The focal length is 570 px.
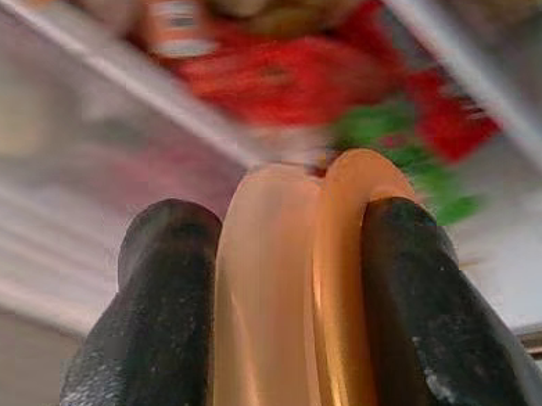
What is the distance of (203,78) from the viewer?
499 mm

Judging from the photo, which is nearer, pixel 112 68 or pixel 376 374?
pixel 376 374

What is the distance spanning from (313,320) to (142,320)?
2.2 centimetres

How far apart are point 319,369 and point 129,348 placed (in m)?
0.024

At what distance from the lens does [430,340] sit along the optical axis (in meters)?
0.061

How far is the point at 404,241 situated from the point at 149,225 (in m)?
0.040

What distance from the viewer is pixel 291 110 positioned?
1.668 ft

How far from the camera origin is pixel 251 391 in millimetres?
68

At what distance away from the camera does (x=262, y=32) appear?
0.497m

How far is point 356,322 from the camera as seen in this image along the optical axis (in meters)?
0.072

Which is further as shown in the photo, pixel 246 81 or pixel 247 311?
pixel 246 81

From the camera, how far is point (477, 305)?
67 mm

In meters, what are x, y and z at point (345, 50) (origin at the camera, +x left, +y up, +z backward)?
(-0.065, 0.133, -0.498)

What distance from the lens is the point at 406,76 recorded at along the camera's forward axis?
1.699 ft

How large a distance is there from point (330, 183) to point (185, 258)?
2.8 cm

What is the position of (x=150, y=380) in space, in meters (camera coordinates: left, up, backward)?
(0.012, -0.018, -0.056)

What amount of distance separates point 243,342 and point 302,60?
0.450 metres

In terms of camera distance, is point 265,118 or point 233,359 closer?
point 233,359

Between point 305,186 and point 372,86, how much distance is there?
17.31 inches

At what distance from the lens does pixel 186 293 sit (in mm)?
69

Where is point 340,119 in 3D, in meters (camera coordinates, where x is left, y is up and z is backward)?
(-0.063, 0.076, -0.524)
